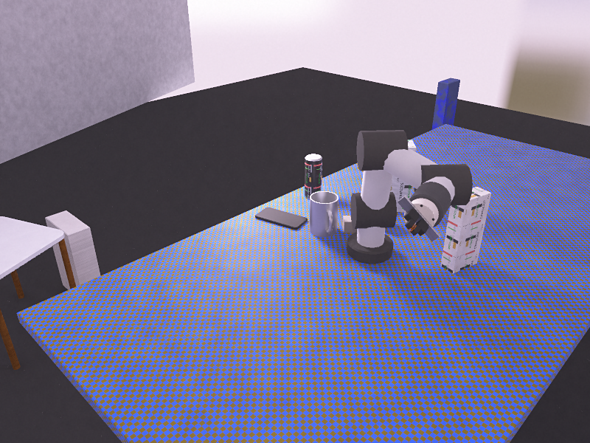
In terms of distance to the camera, which is greater: the box seen at column 465, row 232 or the cube seen at column 348, row 224?
Answer: cube
Can you tell me which is farther away, the phone seen at column 281, row 218 or pixel column 453, row 238?
Answer: phone seen at column 281, row 218
Tell me the distance between the camera and the mug seen at column 324, row 213. Use metres.
Answer: 1.35
Give me the range from the camera to pixel column 588, row 405. Use metres.
Answer: 2.00
